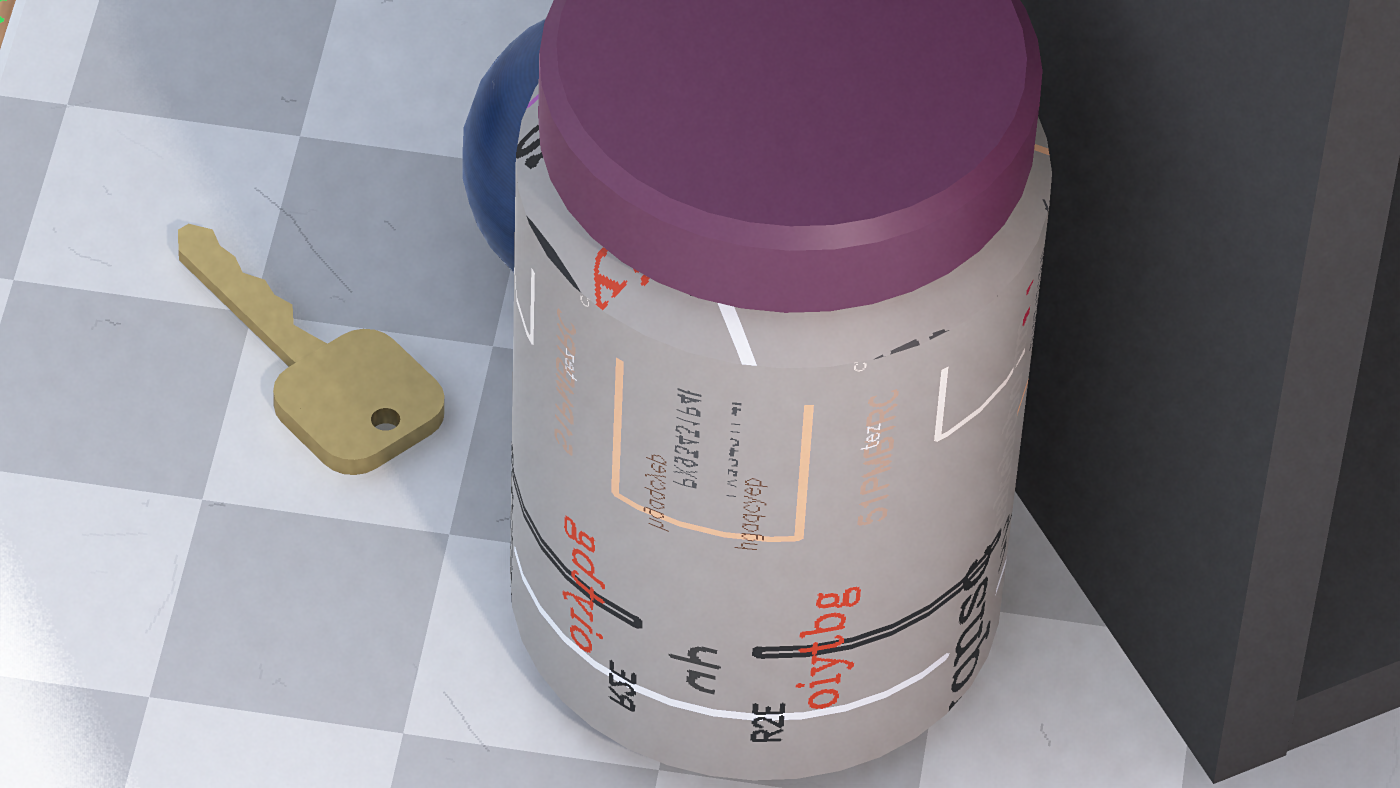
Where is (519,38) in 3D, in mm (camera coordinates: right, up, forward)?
(-25, 49, 782)

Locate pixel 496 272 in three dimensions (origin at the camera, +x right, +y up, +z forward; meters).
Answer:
(-0.028, 0.017, 0.801)

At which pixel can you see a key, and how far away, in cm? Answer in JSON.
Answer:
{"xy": [324, 375], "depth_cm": 78.3}

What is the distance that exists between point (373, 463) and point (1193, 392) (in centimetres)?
12.4

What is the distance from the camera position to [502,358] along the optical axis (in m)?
0.79

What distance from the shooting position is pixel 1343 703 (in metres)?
0.75

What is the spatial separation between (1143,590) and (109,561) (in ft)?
0.45

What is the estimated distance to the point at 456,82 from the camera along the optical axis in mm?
824

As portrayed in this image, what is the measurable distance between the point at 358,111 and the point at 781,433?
154 mm

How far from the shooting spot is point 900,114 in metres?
0.68

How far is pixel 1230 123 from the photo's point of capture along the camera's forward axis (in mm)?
675

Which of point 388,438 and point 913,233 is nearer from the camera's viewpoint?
point 913,233

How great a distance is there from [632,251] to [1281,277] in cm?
7.7

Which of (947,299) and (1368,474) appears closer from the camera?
(947,299)

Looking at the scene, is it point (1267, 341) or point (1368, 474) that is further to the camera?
point (1368, 474)

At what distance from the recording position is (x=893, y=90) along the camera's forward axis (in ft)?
2.22

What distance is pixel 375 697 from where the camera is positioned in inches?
29.62

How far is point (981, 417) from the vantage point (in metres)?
0.70
